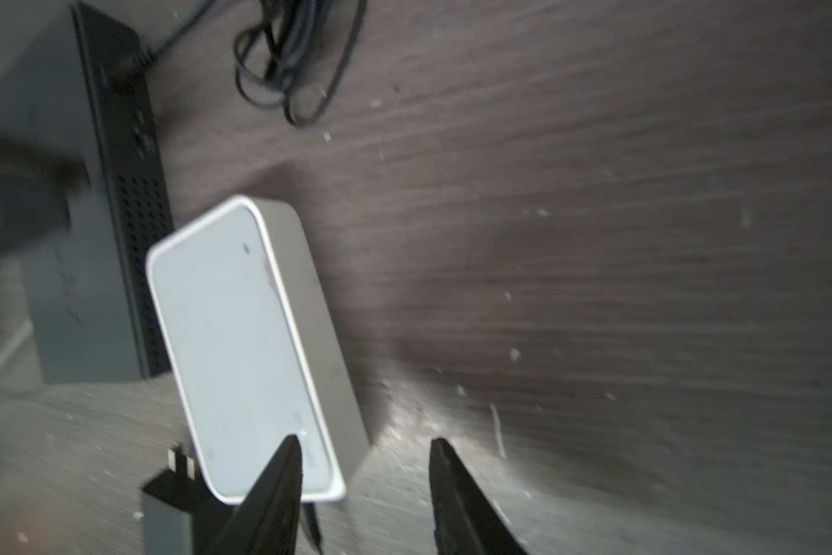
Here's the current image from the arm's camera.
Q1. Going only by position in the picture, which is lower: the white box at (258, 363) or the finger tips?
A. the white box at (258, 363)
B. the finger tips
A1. B

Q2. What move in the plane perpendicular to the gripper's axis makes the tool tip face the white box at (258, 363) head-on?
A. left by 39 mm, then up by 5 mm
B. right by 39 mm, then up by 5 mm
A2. A

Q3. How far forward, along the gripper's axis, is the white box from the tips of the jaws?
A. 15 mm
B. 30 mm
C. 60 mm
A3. B

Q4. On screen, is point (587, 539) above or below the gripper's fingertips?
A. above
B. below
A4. B

